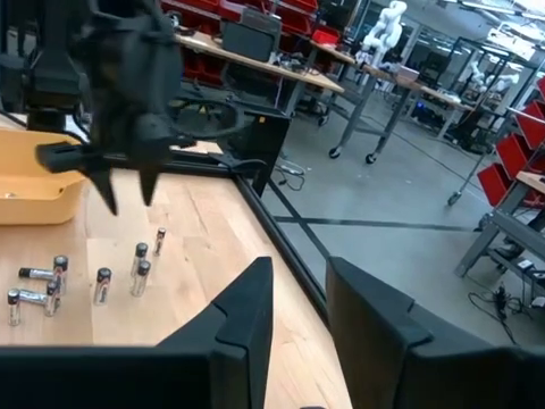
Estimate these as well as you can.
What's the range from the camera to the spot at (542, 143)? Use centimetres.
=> 320.2
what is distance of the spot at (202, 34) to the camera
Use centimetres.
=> 317.5
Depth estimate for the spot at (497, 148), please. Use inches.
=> 142.8
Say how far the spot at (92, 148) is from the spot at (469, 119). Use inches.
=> 244.9
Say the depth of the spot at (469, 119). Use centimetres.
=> 558.9
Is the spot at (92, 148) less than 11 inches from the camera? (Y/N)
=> N
